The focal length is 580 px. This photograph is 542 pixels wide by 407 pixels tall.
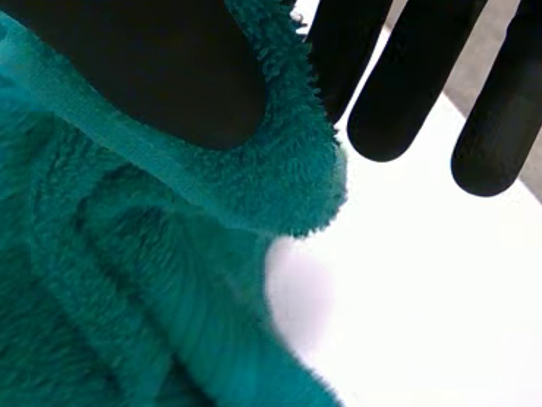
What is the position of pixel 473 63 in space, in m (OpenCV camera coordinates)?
(0.216, -0.149, 0.597)

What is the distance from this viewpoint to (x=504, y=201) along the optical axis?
20.80 inches

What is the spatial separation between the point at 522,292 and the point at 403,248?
131 mm

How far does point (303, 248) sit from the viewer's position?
30.7cm

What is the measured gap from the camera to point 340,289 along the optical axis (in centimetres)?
30.4

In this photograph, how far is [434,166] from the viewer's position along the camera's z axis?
0.476 m

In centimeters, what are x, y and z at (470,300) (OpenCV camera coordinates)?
(13.2, 6.4, 37.7)

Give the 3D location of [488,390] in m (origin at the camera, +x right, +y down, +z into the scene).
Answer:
(0.125, 0.107, 0.328)

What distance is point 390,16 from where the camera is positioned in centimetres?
63.6

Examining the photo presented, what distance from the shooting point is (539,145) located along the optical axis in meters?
0.580

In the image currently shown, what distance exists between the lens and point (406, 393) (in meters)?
0.286

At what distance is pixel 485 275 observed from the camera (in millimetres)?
409

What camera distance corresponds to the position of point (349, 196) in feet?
1.188
